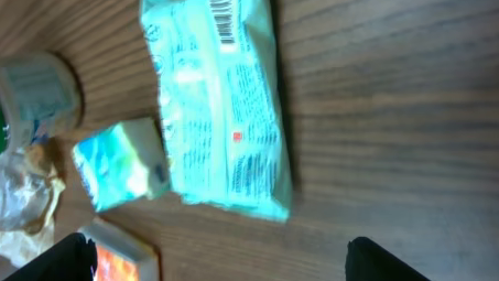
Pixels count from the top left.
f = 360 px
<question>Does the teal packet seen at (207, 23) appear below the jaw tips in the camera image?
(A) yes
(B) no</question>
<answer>B</answer>
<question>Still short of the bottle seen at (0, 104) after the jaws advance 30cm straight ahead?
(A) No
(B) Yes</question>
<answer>A</answer>
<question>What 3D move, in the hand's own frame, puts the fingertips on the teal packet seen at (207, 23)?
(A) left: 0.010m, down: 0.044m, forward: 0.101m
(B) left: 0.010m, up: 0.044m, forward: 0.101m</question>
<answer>B</answer>
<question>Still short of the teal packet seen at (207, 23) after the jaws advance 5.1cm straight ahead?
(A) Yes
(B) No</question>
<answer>A</answer>
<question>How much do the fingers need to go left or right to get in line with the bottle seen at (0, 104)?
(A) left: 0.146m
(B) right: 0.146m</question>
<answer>A</answer>
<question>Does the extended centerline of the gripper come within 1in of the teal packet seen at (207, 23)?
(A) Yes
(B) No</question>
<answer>B</answer>
